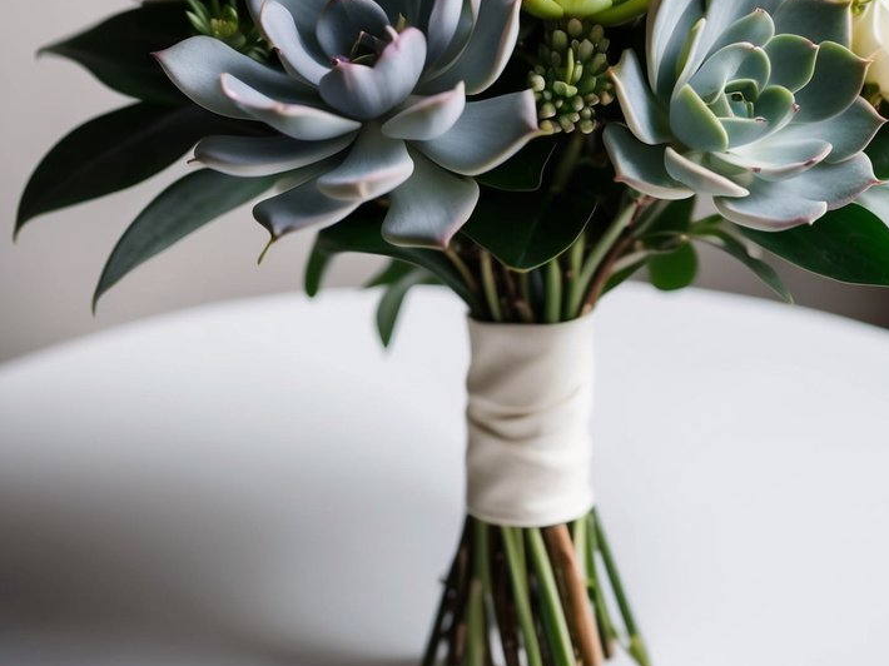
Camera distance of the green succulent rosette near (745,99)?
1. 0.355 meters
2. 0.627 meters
2
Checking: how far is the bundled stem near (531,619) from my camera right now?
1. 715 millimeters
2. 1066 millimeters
1
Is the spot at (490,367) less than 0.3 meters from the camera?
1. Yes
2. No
2
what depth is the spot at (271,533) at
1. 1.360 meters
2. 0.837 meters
2
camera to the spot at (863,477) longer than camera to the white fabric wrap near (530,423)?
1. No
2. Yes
2
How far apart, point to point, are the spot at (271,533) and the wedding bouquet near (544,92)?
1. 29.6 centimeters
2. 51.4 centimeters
1
